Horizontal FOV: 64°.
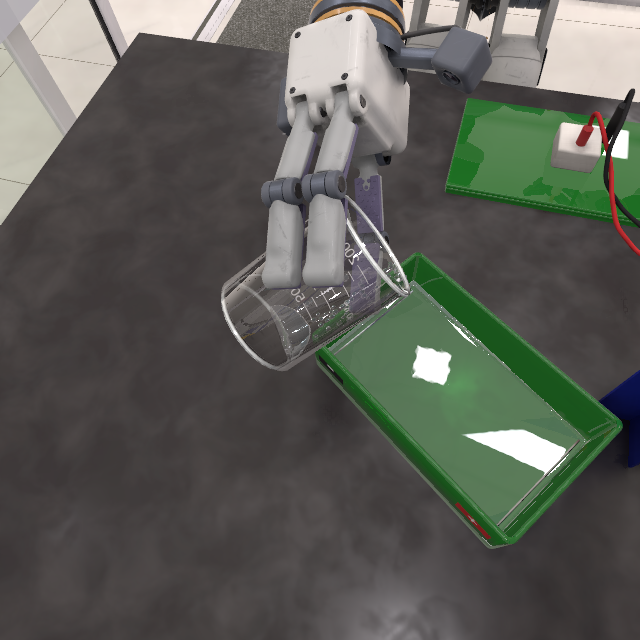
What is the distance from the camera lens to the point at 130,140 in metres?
0.588

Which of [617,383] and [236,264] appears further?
[236,264]

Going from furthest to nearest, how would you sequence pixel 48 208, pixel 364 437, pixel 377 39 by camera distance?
pixel 48 208, pixel 364 437, pixel 377 39

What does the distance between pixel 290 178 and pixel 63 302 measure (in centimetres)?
32.4

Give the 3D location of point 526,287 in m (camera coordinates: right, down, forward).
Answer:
(0.190, -0.030, 0.466)

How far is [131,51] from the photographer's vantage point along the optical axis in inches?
26.15

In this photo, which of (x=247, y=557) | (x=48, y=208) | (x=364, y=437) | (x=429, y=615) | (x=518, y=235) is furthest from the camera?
(x=48, y=208)

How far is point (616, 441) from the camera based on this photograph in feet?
1.306

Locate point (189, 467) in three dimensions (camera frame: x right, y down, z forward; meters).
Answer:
(-0.105, 0.119, 0.409)

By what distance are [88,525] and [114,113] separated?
46.7 cm

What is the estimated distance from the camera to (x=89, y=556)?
38.3 cm

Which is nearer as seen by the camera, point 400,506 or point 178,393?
point 400,506

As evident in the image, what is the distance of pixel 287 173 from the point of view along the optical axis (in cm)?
27.8

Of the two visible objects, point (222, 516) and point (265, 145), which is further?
point (265, 145)

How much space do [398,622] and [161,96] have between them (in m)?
0.605

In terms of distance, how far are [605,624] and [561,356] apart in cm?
19.7

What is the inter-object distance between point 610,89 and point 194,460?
1.898 m

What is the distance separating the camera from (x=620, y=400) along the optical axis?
0.380 m

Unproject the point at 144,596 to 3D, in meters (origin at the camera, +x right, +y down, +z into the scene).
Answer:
(-0.127, 0.201, 0.369)

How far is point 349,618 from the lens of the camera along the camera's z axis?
0.354m

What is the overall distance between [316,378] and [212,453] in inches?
4.16

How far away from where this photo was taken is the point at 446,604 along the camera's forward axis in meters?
0.354

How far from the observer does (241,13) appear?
2.016 metres
